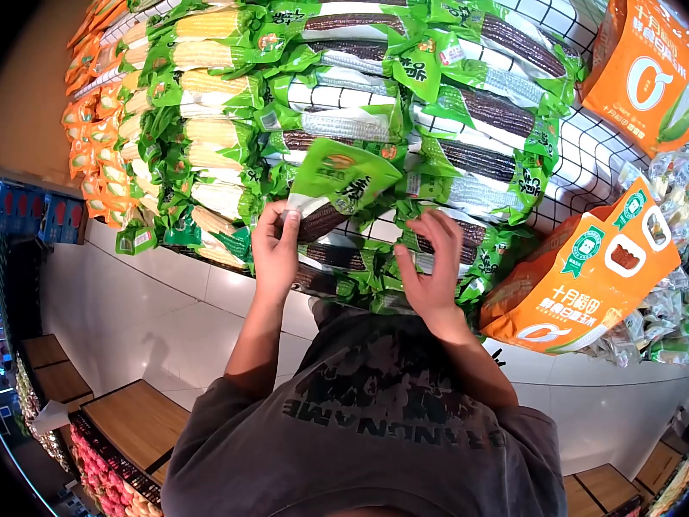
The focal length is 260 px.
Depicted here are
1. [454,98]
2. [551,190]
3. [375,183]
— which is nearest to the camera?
[375,183]

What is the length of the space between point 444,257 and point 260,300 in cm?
24.7

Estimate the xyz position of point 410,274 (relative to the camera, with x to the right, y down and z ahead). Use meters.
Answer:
(0.085, 0.021, 0.335)

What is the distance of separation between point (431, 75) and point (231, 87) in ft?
0.961

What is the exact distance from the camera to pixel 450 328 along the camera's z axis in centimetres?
33.9

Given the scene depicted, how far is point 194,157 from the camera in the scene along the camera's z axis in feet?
1.395

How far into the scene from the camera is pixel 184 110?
0.349 meters

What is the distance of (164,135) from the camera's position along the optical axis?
0.384 meters

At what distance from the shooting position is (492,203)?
36.3 cm

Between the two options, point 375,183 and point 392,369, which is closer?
point 375,183

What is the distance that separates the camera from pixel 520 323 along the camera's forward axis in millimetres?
353

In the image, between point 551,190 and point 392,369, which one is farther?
point 551,190

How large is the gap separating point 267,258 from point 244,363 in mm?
163

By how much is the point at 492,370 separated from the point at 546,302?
13.1 centimetres

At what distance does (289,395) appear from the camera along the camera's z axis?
0.792 ft

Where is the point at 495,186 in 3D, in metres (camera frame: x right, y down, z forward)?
(0.236, -0.114, 0.353)

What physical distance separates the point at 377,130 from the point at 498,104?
0.185 meters

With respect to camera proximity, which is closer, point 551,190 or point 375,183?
point 375,183

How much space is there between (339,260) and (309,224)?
0.625 ft

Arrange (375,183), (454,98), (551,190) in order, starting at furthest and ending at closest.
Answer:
(551,190)
(454,98)
(375,183)

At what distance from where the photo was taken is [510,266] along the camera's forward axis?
435 mm

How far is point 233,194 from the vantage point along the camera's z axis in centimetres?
45.5

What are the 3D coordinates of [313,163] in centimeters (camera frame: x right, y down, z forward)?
(-3.1, -9.2, 24.3)
